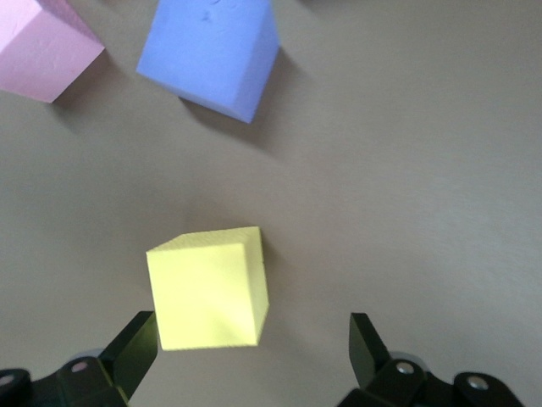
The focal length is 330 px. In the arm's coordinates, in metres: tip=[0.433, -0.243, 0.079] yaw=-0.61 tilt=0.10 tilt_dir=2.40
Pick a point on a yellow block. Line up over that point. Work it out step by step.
Yellow block: pixel (207, 275)
Going straight down, the gripper lands at: (268, 289)
Gap right in the picture: about -0.030 m
Gap up in the picture: about 0.020 m
Picture right, in the arm's axes = (cos(yaw), sin(yaw)) = (cos(-0.61), sin(-0.61)) = (0.820, -0.573)
Picture up, in the arm's axes = (-sin(yaw), cos(yaw)) = (0.573, 0.820)
Move = gap right * picture right + gap up * picture up = -0.030 * (0.820, -0.573) + 0.020 * (0.573, 0.820) = (-0.013, 0.034) m
Target = tip + move = (0.433, -0.243) + (-0.013, 0.034) = (0.420, -0.209) m
Length of the move = sqrt((-0.013)^2 + 0.034^2) = 0.036 m
Lined up to begin with (within 0.02 m)? 0.036 >= 0.02, so no
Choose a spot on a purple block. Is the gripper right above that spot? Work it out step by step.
Purple block: pixel (47, 46)
Going straight down, the gripper lands at: (268, 289)
Gap right in the picture: about -0.138 m
Gap up in the picture: about 0.165 m
Picture right, in the arm's axes = (cos(yaw), sin(yaw)) = (cos(-0.61), sin(-0.61)) = (0.820, -0.573)
Picture up, in the arm's axes = (-sin(yaw), cos(yaw)) = (0.573, 0.820)
Move = gap right * picture right + gap up * picture up = -0.138 * (0.820, -0.573) + 0.165 * (0.573, 0.820) = (-0.019, 0.214) m
Target = tip + move = (0.433, -0.243) + (-0.019, 0.214) = (0.414, -0.029) m
Length of the move = sqrt((-0.019)^2 + 0.214^2) = 0.215 m
Lined up (within 0.02 m)? 0.215 >= 0.02, so no
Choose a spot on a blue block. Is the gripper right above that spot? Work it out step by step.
Blue block: pixel (209, 50)
Going straight down, the gripper lands at: (268, 289)
Gap right in the picture: about -0.025 m
Gap up in the picture: about 0.147 m
Picture right, in the arm's axes = (cos(yaw), sin(yaw)) = (cos(-0.61), sin(-0.61)) = (0.820, -0.573)
Picture up, in the arm's axes = (-sin(yaw), cos(yaw)) = (0.573, 0.820)
Move = gap right * picture right + gap up * picture up = -0.025 * (0.820, -0.573) + 0.147 * (0.573, 0.820) = (0.064, 0.135) m
Target = tip + move = (0.433, -0.243) + (0.064, 0.135) = (0.497, -0.108) m
Length of the move = sqrt(0.064^2 + 0.135^2) = 0.149 m
Lined up (within 0.02 m)? 0.149 >= 0.02, so no
